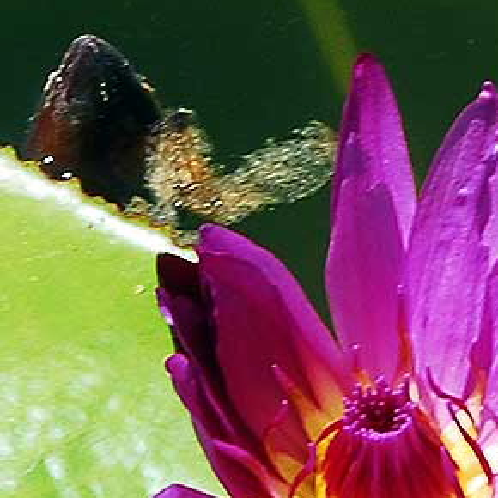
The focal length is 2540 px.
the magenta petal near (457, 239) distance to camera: 51.1 cm
